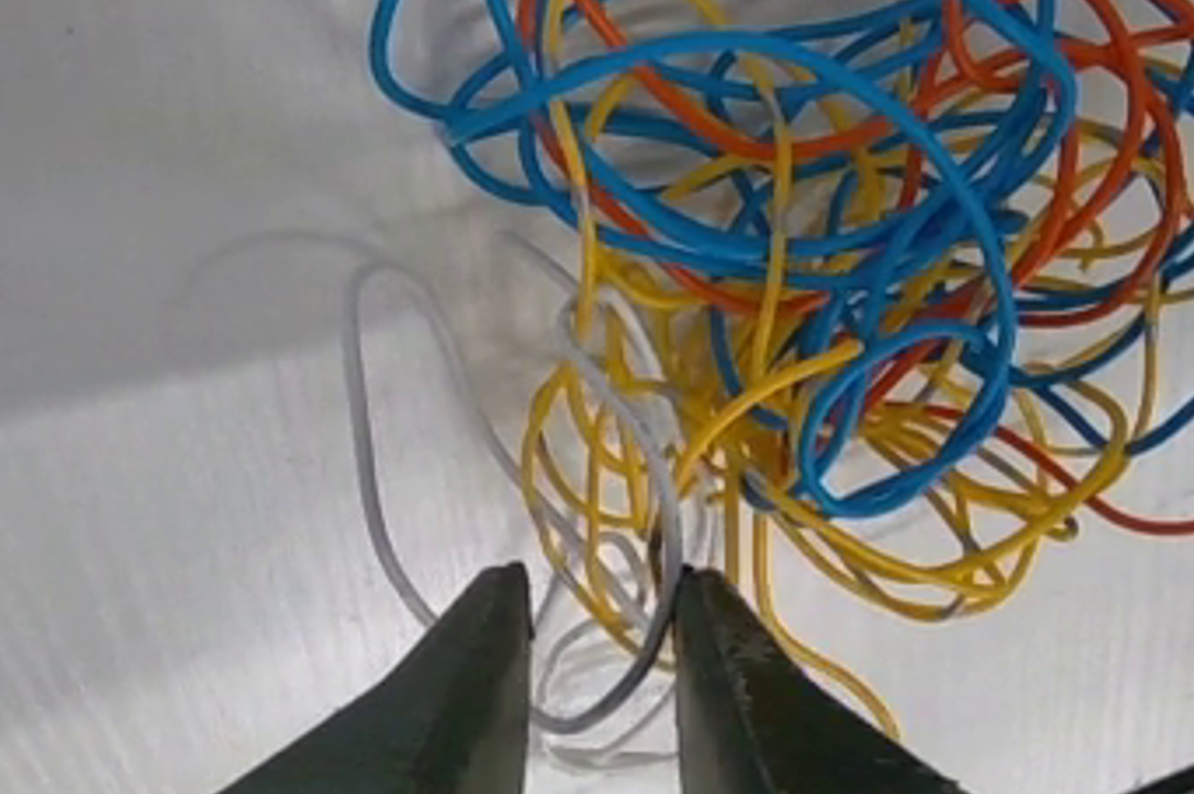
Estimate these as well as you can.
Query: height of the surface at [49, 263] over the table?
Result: 0.0 cm
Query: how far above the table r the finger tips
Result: 4.7 cm
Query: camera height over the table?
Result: 15.7 cm
